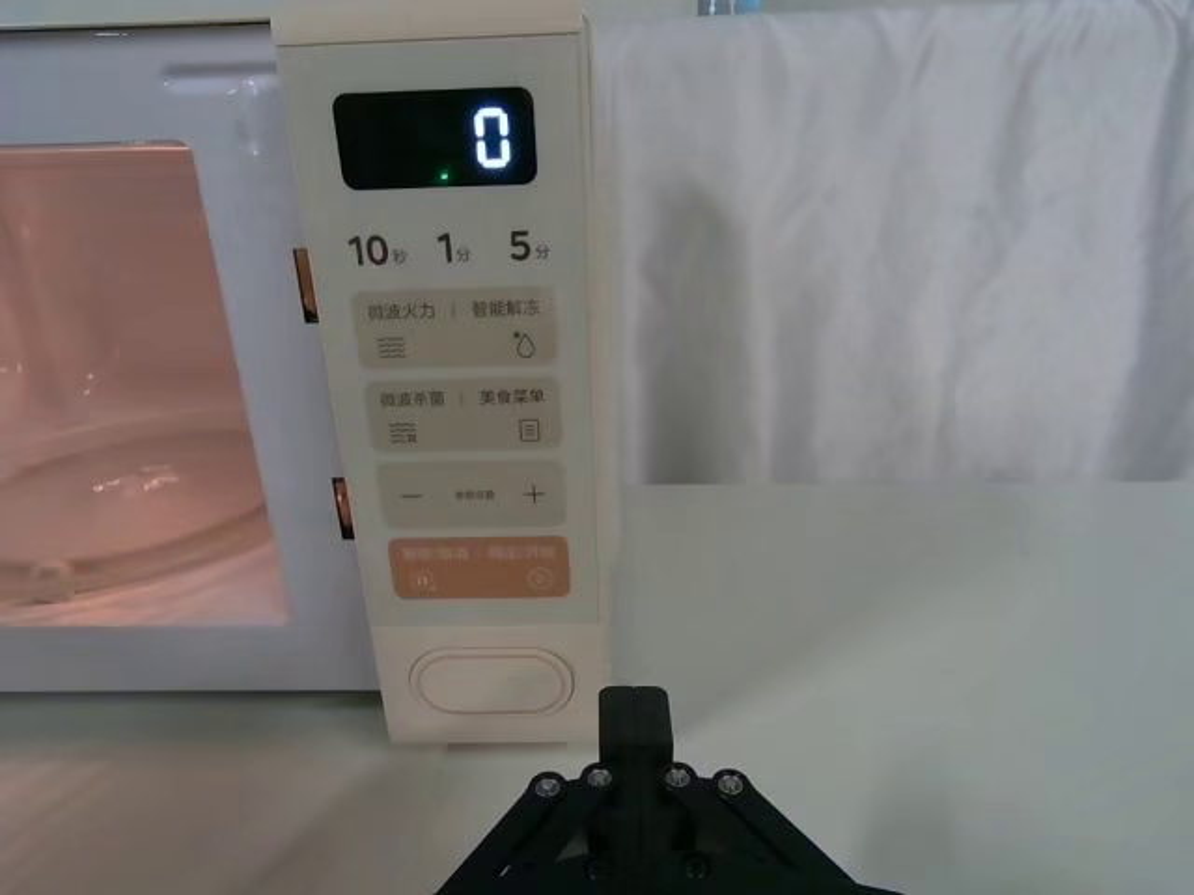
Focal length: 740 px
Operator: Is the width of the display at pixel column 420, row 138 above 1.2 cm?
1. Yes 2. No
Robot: 1. Yes
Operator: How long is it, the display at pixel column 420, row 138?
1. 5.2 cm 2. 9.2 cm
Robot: 1. 5.2 cm
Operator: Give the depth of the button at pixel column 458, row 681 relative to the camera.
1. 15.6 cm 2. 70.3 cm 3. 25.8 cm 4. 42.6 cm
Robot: 3. 25.8 cm
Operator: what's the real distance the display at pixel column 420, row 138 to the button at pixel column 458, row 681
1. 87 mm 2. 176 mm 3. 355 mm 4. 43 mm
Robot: 2. 176 mm
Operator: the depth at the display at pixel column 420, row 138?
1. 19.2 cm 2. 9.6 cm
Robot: 1. 19.2 cm
